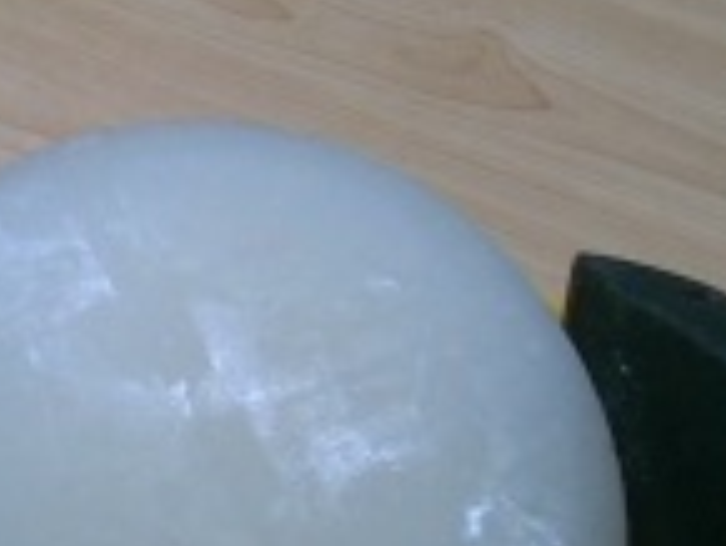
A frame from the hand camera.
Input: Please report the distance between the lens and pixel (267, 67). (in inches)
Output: Around 10.8 in.
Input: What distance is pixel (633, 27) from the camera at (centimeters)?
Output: Maybe 29.5 cm.
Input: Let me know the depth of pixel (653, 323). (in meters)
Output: Estimated at 0.094 m.
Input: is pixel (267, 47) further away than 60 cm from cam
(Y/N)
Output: N.
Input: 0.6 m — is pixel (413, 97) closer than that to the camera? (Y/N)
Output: Y.
